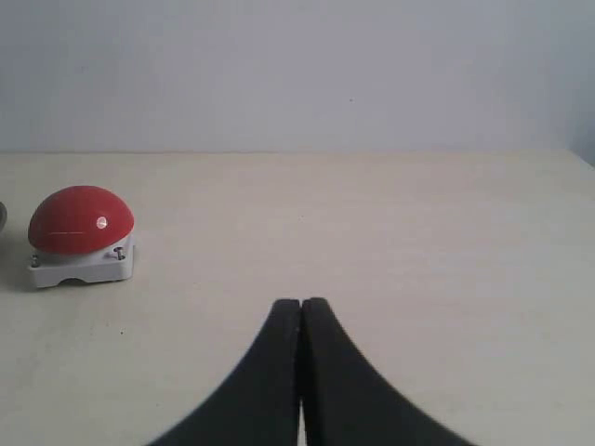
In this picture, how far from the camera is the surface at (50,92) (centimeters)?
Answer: 62.6 cm.
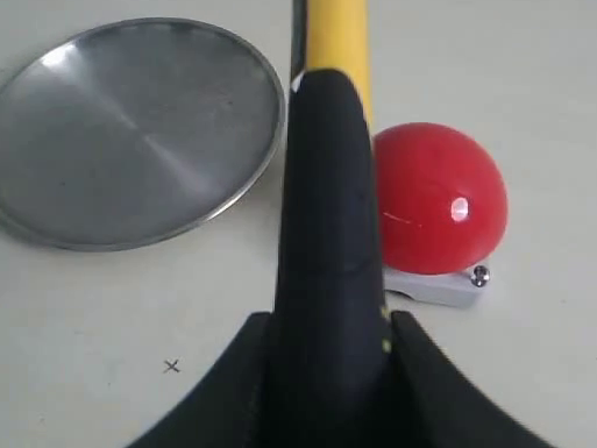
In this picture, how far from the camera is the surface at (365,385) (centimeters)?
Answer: 8.6 cm.
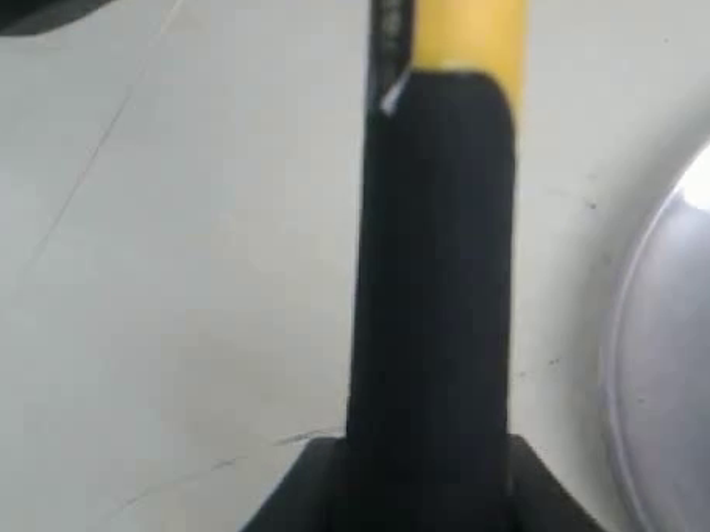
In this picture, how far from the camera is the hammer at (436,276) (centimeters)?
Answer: 8.6 cm.
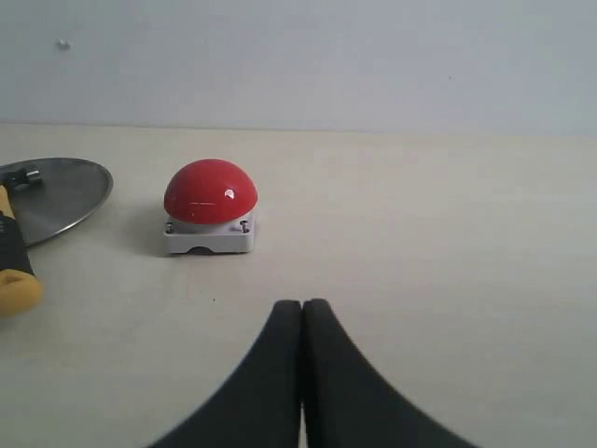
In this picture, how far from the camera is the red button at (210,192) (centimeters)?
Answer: 40.6 cm.
